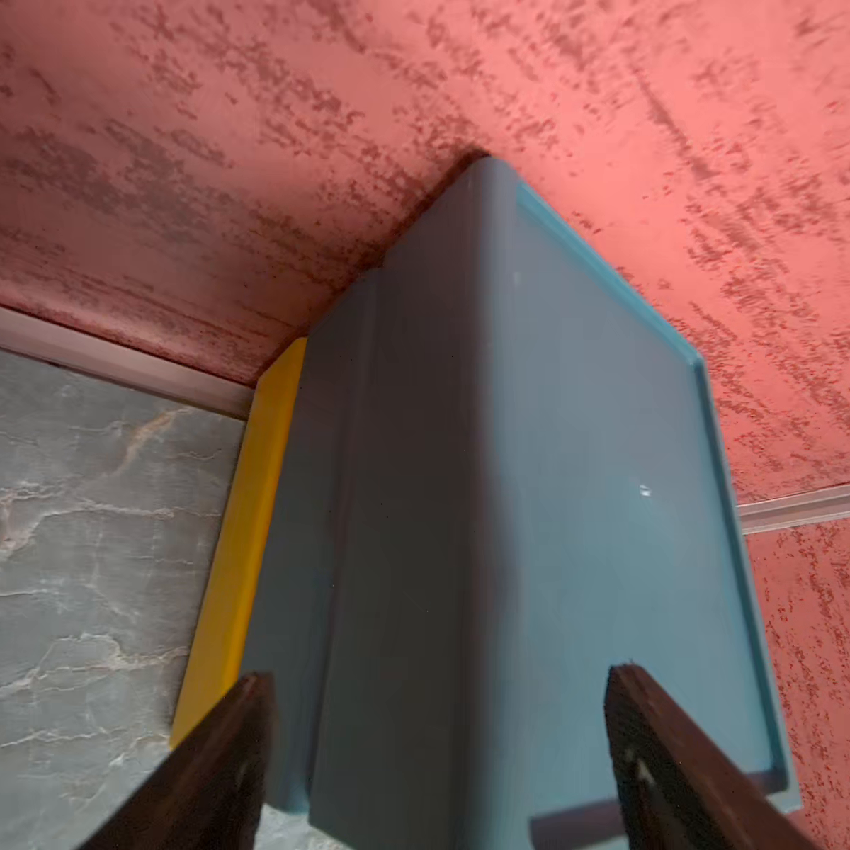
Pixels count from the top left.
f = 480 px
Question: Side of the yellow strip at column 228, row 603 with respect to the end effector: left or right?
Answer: left

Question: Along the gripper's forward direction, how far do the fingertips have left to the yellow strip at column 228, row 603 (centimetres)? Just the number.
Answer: 11.1

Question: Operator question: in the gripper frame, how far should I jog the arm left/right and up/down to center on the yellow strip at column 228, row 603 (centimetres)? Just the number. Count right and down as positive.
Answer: (-10.6, 9.4)

